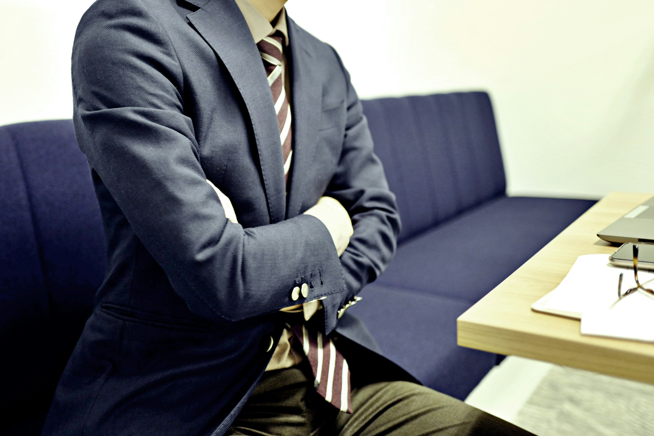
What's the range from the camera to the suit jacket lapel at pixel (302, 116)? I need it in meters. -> 0.986
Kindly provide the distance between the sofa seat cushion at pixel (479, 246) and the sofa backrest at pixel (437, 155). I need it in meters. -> 0.374
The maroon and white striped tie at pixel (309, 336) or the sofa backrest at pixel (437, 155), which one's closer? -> maroon and white striped tie
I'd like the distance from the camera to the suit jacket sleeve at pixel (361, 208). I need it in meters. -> 1.069
